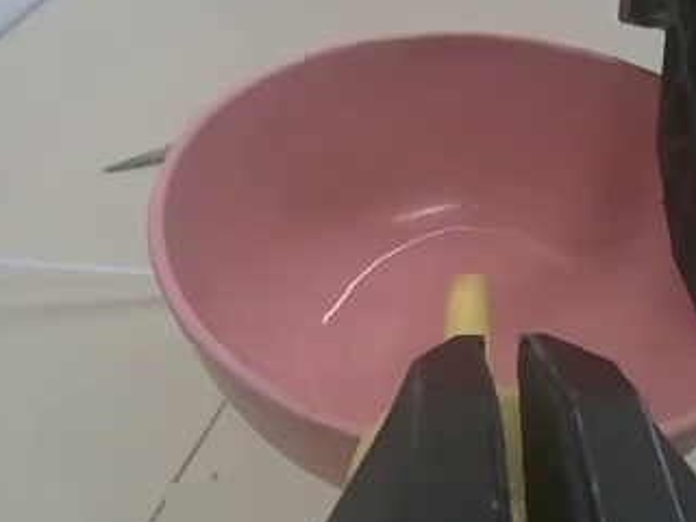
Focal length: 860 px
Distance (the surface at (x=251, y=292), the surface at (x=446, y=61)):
2.8 inches.
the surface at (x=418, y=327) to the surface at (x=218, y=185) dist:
2.2 inches.
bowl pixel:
(x=420, y=233)
